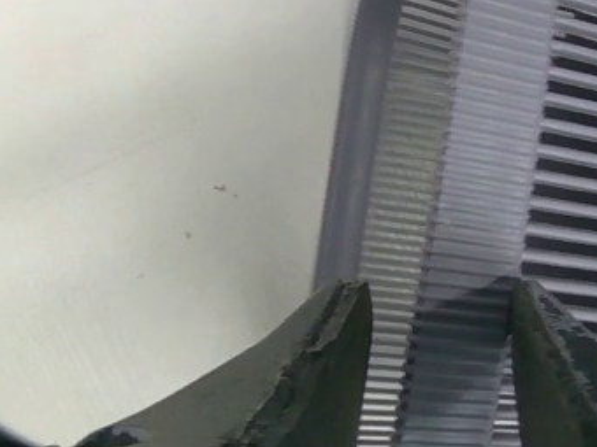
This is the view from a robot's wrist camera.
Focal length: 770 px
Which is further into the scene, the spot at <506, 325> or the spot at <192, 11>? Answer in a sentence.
Of the spot at <506, 325> and the spot at <192, 11>, the more remote from the camera is the spot at <192, 11>.
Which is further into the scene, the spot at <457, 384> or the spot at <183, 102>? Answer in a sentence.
Of the spot at <457, 384> and the spot at <183, 102>, the more remote from the camera is the spot at <183, 102>.
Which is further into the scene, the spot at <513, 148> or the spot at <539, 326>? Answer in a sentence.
Of the spot at <513, 148> and the spot at <539, 326>, the more remote from the camera is the spot at <513, 148>.
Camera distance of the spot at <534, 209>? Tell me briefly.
The scene depth at the spot at <534, 209> is 5.7 inches.
